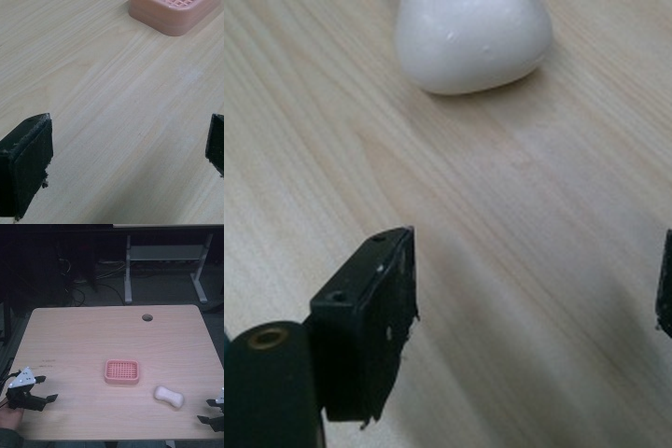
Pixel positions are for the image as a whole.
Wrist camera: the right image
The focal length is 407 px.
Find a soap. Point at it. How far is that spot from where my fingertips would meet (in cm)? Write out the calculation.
Where the fingertips would meet: at (529, 247), depth: about 11.2 cm
Soap: at (473, 38), depth: about 12.2 cm
Ahead = object depth - fingertip depth = 12.2 - 11.2 = 1.0 cm
Right of the fingertips: about -1.6 cm
Down from the fingertips: about -6.2 cm
Straight-line distance = sqrt(ahead^2 + right^2 + down^2) = sqrt(1.0^2 + (-1.6)^2 + (-6.2)^2) = 6.5 cm
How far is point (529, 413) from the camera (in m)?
0.112
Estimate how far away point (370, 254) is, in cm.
8.0
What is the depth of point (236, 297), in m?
0.124
